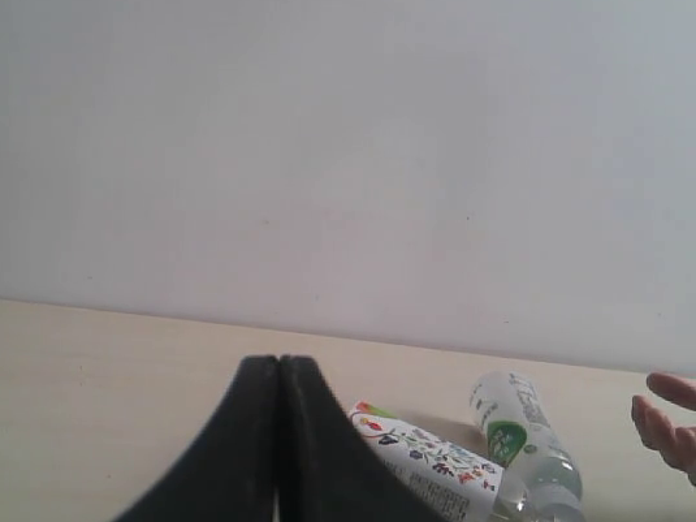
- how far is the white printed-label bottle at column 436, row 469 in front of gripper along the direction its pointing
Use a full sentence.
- To be level with the white printed-label bottle at column 436, row 469, the gripper must still advance 9.8 inches.
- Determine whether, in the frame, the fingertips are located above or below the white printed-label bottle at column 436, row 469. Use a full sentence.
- The fingertips appear above the white printed-label bottle at column 436, row 469 in the frame.
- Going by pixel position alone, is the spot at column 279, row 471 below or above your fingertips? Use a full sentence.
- The spot at column 279, row 471 appears below the fingertips in the image.
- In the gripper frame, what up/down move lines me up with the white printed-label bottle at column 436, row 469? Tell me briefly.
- It's 9.0 inches down in the gripper's frame.
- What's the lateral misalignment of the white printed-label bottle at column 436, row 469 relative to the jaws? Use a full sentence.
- The left-right offset of the white printed-label bottle at column 436, row 469 with respect to the end effector is 4.1 inches right.
